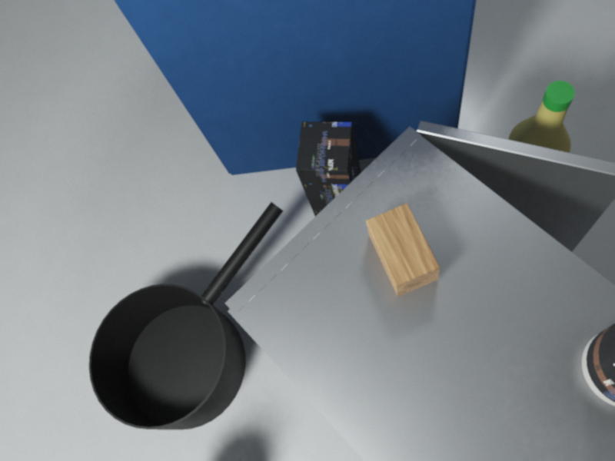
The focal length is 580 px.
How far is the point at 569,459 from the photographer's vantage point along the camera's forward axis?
500 mm

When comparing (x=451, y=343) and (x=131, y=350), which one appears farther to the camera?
(x=131, y=350)

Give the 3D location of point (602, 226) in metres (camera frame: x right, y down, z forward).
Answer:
(0.446, -0.006, 0.883)

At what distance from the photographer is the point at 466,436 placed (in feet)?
1.706

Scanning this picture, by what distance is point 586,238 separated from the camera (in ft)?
2.888

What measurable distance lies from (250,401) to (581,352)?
0.506m

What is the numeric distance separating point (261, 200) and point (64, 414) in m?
0.464

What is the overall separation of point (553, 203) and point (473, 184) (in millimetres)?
142

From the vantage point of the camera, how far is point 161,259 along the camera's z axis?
3.237 feet

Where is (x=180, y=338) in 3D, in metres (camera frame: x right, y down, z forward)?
(-0.202, 0.172, 0.928)

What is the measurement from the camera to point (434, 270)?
537 mm

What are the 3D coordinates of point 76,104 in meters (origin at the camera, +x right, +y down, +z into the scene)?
(-0.449, -0.244, 1.133)

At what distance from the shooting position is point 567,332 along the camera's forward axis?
1.760 feet

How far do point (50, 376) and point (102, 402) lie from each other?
0.200 meters

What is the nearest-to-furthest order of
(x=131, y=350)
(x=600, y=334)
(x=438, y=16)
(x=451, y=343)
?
(x=600, y=334) < (x=451, y=343) < (x=438, y=16) < (x=131, y=350)

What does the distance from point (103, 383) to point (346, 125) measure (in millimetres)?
502

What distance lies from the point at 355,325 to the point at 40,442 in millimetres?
622

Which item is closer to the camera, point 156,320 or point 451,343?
point 451,343

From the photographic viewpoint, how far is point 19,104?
115.7cm

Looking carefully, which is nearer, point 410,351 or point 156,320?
point 410,351

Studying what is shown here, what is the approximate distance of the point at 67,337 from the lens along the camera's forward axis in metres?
0.965

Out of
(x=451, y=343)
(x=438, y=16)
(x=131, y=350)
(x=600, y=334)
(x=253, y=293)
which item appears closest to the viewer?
(x=600, y=334)

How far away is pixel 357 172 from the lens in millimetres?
865
